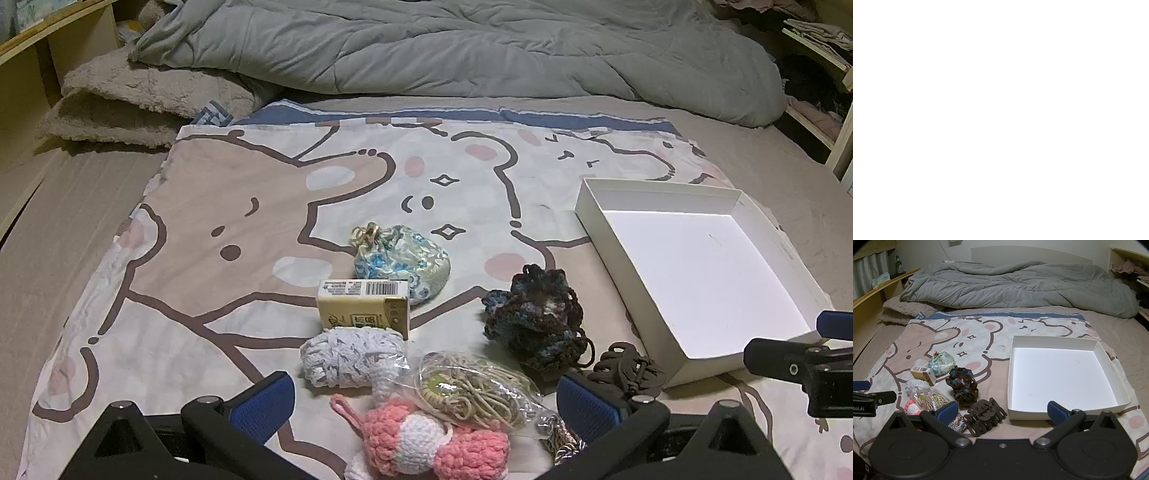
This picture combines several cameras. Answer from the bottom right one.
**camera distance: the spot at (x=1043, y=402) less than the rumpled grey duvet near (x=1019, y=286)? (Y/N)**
Y

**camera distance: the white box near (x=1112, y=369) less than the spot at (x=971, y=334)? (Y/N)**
Y

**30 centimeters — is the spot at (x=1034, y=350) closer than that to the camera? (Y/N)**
N

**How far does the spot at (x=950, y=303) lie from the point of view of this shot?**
~72.5 centimeters

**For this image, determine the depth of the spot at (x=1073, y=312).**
~70.3 centimeters

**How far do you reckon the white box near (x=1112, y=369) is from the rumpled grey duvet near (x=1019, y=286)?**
~71.2 centimeters

